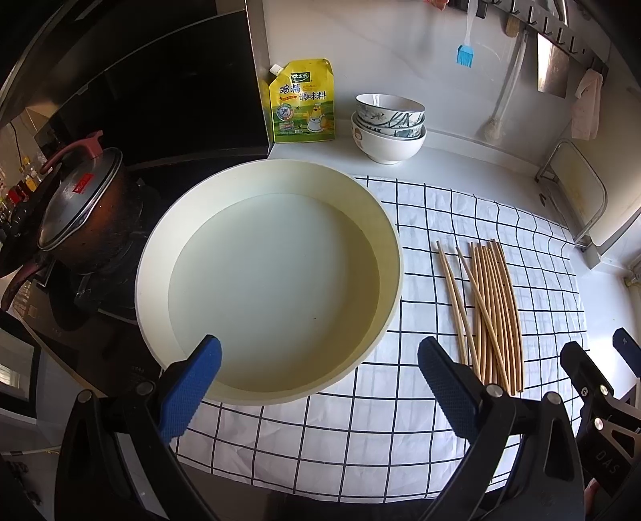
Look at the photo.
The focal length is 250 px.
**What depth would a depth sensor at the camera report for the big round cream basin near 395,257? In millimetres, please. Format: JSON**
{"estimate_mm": 234}

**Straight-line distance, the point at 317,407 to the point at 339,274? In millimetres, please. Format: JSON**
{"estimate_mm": 149}

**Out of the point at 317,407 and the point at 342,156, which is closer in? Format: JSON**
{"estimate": "point at 317,407"}

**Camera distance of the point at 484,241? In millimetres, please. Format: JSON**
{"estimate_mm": 327}

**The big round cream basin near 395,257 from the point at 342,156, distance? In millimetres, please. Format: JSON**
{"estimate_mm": 282}

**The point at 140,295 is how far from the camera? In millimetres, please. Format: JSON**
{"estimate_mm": 211}

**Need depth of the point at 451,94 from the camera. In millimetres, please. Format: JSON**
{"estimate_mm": 341}

